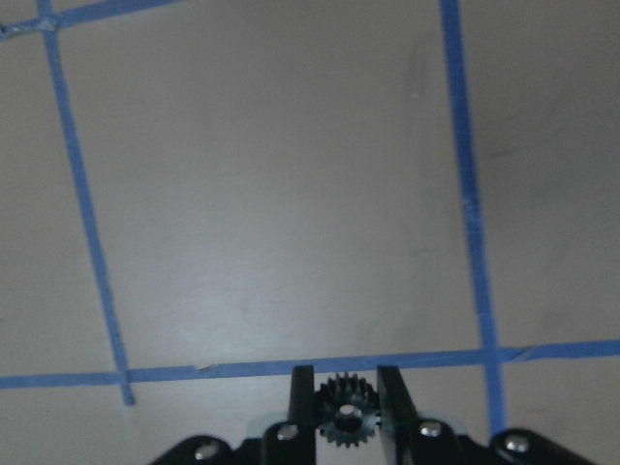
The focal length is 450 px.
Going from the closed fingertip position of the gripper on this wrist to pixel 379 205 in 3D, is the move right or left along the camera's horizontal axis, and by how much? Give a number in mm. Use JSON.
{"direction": "right", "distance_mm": 28}

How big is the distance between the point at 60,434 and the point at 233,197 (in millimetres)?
231

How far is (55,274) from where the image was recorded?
0.32 m

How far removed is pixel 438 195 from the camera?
26.2 cm

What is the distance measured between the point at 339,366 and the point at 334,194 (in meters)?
0.11

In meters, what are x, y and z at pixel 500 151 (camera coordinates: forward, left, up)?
(0.253, -0.106, 0.045)

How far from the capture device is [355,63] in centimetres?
25.8

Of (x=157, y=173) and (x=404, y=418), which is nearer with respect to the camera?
(x=404, y=418)

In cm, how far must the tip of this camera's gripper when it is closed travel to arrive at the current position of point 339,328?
12.7

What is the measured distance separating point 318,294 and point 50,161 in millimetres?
199

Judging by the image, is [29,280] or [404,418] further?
[29,280]

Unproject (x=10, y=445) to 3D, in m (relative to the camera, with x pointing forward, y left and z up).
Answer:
(0.348, 0.236, -0.166)

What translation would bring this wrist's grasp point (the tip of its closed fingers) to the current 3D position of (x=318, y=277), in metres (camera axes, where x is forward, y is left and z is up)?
(0.123, 0.008, 0.029)

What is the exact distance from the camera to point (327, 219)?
0.905 ft

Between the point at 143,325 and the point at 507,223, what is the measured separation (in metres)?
0.24

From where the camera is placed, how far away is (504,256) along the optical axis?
0.859ft

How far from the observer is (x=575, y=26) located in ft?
0.77

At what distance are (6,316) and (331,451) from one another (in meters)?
0.25

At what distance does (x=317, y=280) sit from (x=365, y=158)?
8.1 centimetres

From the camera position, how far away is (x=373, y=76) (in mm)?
257

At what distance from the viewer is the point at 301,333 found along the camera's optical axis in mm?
291

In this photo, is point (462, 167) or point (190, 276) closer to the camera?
point (462, 167)

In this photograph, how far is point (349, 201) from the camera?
10.70 inches

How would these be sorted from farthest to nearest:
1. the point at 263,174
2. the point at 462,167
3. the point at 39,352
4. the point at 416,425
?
the point at 39,352, the point at 263,174, the point at 462,167, the point at 416,425

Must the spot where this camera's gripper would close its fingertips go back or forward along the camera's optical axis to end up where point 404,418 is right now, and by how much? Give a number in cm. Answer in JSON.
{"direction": "back", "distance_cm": 3.9}

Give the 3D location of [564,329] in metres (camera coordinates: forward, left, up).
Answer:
(0.263, -0.148, -0.057)

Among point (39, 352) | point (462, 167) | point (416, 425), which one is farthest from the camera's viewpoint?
point (39, 352)
